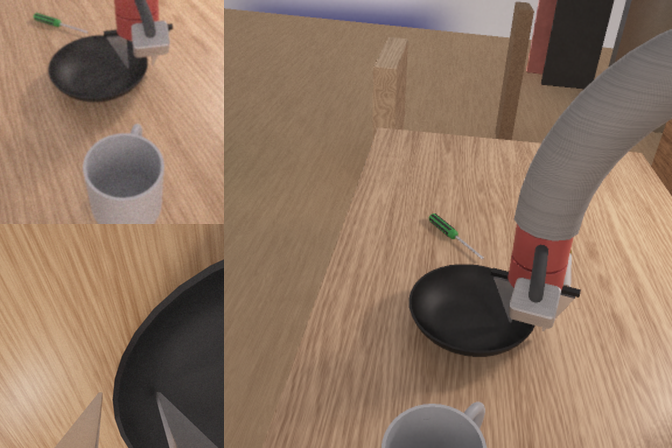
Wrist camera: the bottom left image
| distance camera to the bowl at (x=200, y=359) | 11.9 centimeters |
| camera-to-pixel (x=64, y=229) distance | 9.9 centimeters |
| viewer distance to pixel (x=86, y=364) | 13.0 centimeters |
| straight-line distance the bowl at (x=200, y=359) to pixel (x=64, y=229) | 11.7 centimeters |
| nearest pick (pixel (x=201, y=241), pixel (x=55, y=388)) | pixel (x=201, y=241) |
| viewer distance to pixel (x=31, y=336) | 12.4 centimeters |
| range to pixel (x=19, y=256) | 10.6 centimeters |
